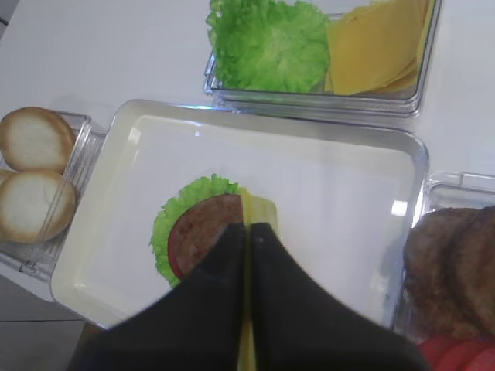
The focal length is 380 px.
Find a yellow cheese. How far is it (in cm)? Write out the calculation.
Location: (373, 42)
Opposite edges: (330, 55), (420, 36)
Span in pixels = sqrt((420 - 330)**2 + (55 - 36)**2) = 92 px
Physical span ~ 8.0 cm
Distance = focal length * physical span / span in pixels = 380 * 8.0 / 92 = 33.0 cm
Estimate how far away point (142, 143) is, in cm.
47.6
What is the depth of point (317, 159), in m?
0.368
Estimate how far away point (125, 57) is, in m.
0.544
